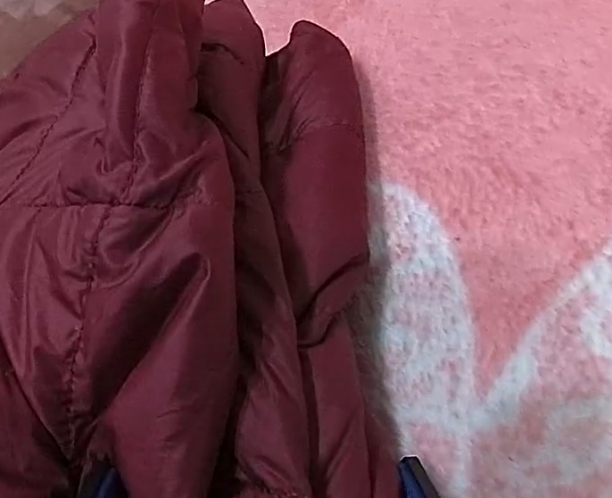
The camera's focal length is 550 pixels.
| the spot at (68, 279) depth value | 10.6 centimetres |
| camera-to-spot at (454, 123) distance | 15.7 centimetres |
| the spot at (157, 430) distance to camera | 9.4 centimetres |
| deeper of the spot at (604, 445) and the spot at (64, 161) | The spot at (64, 161) |
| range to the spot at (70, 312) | 10.4 centimetres |
